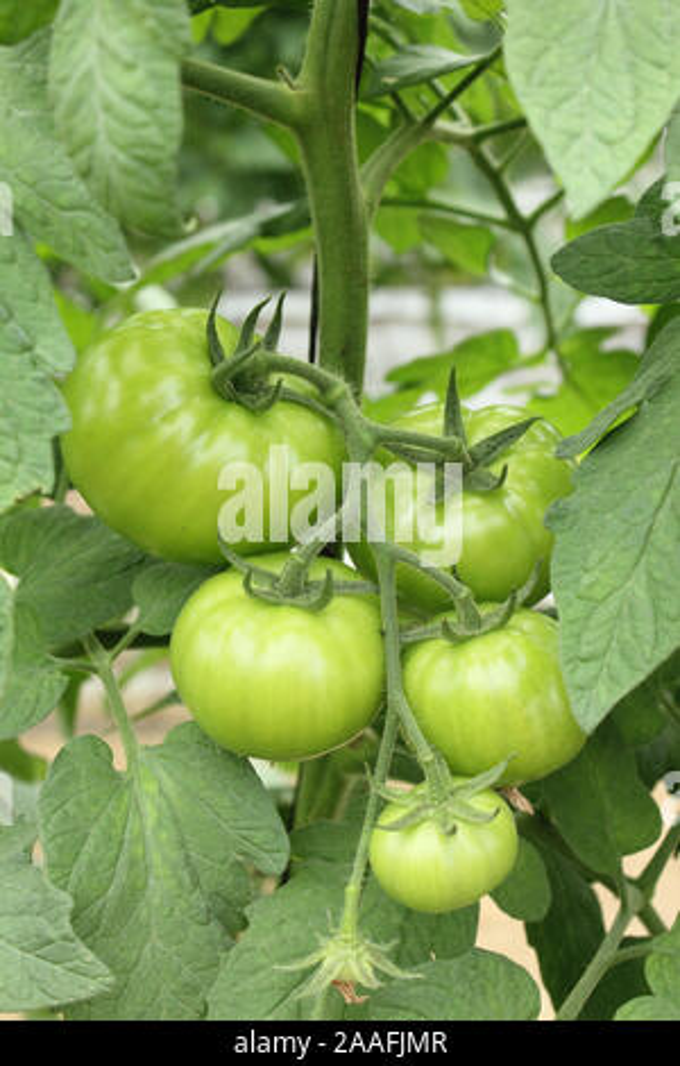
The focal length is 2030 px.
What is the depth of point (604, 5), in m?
0.486
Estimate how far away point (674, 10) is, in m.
0.486
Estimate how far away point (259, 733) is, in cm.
57.6
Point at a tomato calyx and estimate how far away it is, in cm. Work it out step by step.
Position in the image: (293, 581)
Edges: (227, 561), (375, 590)
Apparent size = sqrt((375 - 227)^2 + (590 - 561)^2) = 151 px
Real size ≈ 4.3 cm
Distance from the camera = focal length * real size / apparent size = 2030 * 4.3 / 151 = 57.8 cm
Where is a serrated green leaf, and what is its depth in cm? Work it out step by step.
Position in the image: (157, 865)
Edges: (155, 1019), (173, 731)
Apparent size = sqrt((173 - 155)^2 + (1019 - 731)^2) = 289 px
Real size ≈ 8.6 cm
Distance from the camera = focal length * real size / apparent size = 2030 * 8.6 / 289 = 60.4 cm
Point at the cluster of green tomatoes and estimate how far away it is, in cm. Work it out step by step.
Position in the image: (336, 636)
Edges: (96, 345), (513, 863)
Apparent size = sqrt((513 - 96)^2 + (863 - 345)^2) = 665 px
Real size ≈ 19.0 cm
Distance from the camera = focal length * real size / apparent size = 2030 * 19.0 / 665 = 58.0 cm
